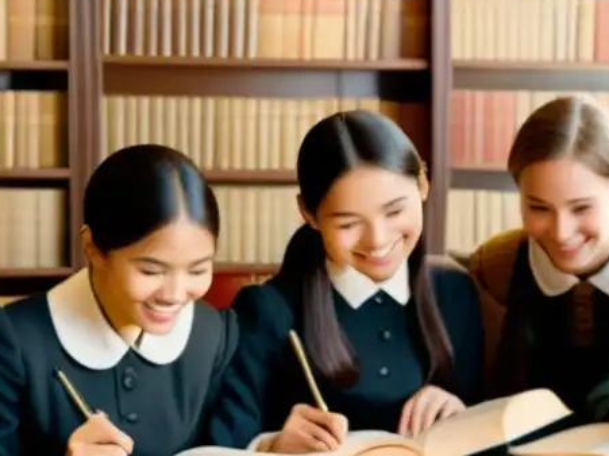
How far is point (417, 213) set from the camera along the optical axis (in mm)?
2400

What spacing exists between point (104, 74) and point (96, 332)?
320cm

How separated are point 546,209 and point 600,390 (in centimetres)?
30

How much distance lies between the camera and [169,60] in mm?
5126

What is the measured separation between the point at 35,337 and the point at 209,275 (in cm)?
25

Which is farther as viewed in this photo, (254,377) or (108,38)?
(108,38)

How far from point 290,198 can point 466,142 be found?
1.99 feet

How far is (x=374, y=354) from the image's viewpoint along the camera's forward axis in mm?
2503

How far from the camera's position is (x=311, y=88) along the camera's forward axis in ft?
17.8

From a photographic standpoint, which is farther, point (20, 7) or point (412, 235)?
point (20, 7)

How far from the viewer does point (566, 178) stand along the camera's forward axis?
244 centimetres

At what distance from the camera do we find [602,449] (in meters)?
1.90

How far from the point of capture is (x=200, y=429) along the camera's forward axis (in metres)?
2.36

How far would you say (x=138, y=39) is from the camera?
5129mm

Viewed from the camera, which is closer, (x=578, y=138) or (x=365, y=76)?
(x=578, y=138)

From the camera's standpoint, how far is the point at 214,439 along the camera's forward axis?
7.64 ft

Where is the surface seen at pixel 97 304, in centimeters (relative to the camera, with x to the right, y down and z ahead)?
(-29, 11, 225)

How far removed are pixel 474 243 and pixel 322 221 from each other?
2.95m

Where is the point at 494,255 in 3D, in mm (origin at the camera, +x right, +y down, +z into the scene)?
(335, 49, 2797)

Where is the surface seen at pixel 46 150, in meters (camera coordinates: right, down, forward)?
(-0.81, -0.25, 5.17)

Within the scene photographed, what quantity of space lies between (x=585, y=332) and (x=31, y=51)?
2.95 metres
